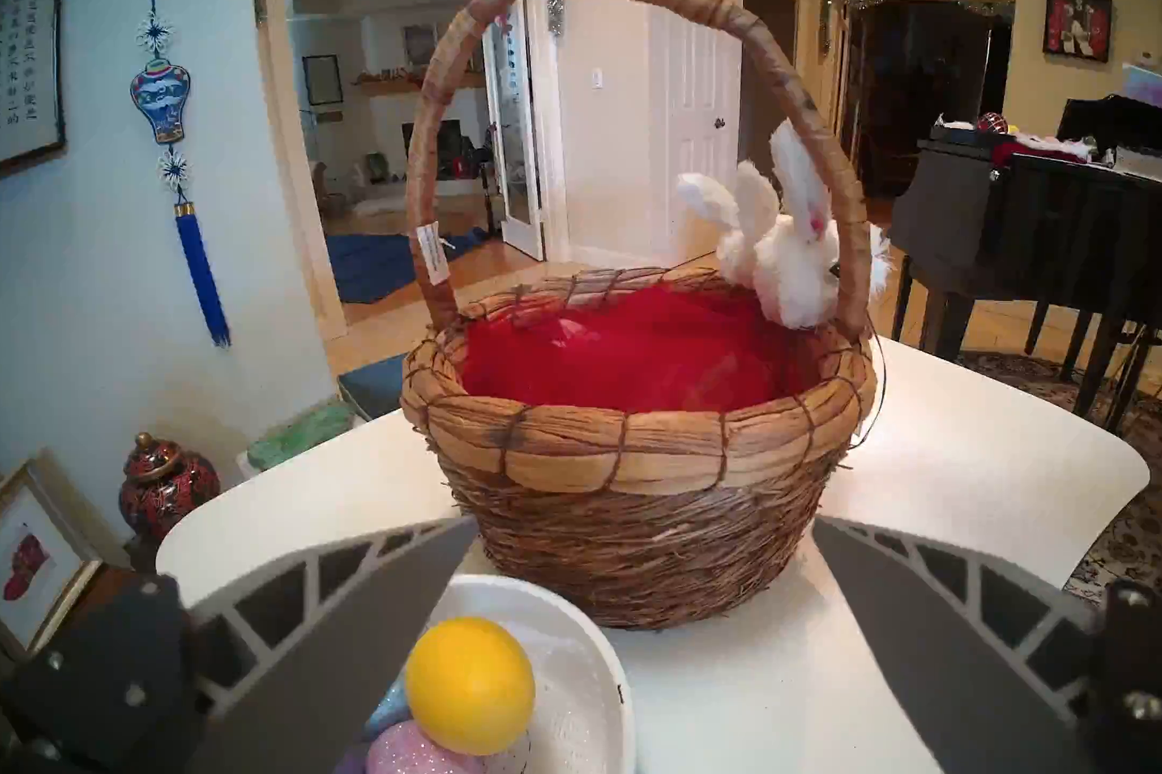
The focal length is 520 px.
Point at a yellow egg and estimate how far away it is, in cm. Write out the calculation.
Location: (470, 677)
Edge pixels: (469, 617), (469, 753)
Size in pixels = 753 - 617 = 136 px
Actual size ~ 4.3 cm
Distance = focal length * actual size / size in pixels = 520 * 4.3 / 136 = 16.4 cm
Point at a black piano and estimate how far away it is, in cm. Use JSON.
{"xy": [1092, 239], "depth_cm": 92.7}
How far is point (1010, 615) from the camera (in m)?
0.064
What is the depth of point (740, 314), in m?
0.319
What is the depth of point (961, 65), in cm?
382.4
